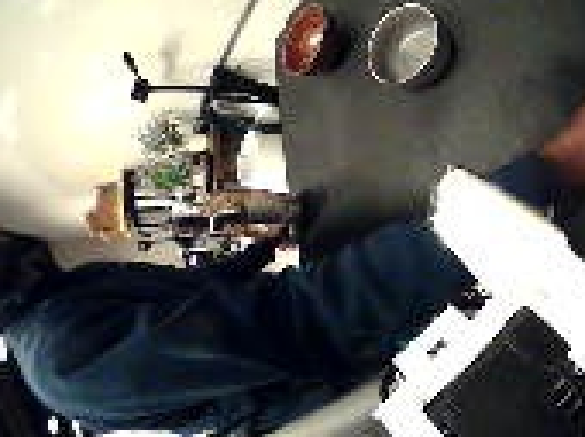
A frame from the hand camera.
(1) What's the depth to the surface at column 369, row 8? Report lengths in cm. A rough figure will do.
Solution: Approximately 48 cm.
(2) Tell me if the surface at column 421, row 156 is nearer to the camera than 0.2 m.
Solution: No.
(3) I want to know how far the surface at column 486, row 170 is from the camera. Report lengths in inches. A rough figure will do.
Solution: Approximately 12 in.
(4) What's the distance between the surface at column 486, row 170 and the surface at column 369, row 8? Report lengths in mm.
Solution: Approximately 450 mm.
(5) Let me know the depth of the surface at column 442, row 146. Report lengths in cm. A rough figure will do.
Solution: Approximately 37 cm.
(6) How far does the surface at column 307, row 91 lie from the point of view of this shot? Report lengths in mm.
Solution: Approximately 695 mm.
